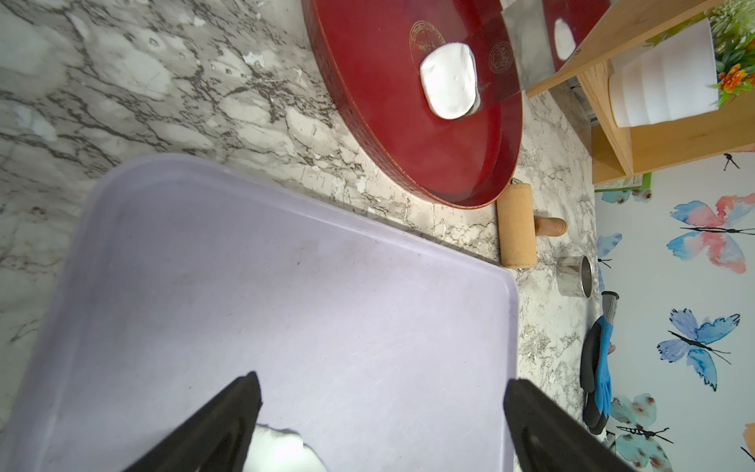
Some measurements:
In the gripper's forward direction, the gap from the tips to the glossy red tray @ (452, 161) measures 9.0 in.
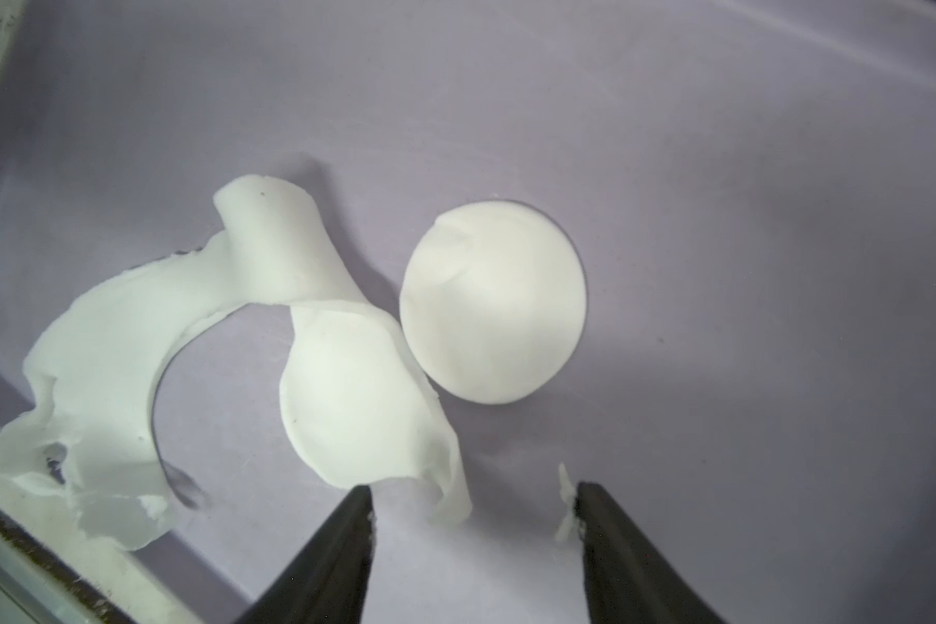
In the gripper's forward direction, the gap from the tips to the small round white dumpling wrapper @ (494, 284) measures 2.0 in.
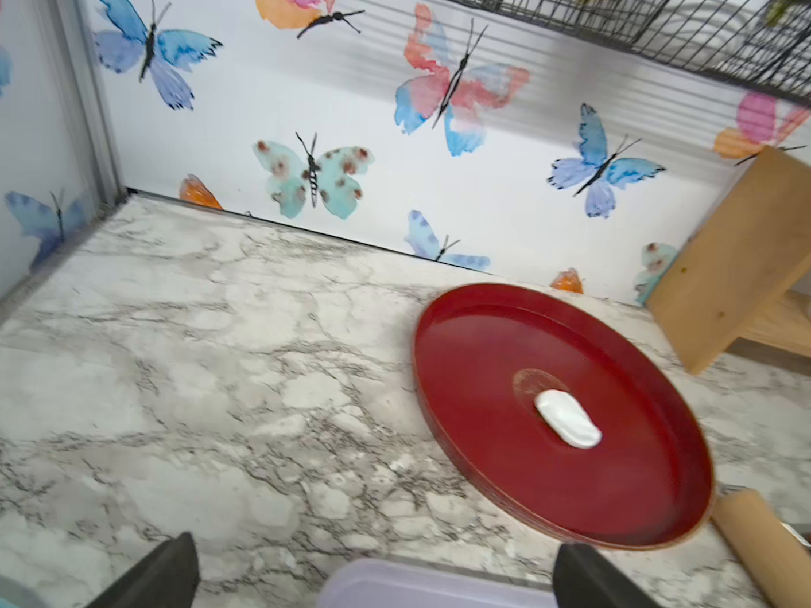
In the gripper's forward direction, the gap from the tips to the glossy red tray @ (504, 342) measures 13.1 in.
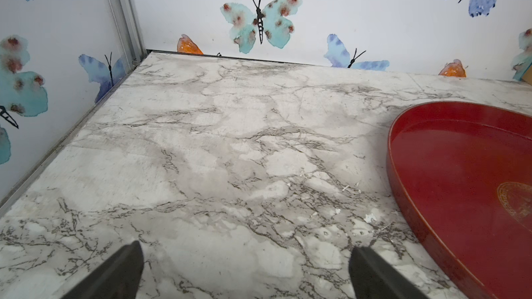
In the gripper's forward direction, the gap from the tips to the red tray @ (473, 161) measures 6.4 in.
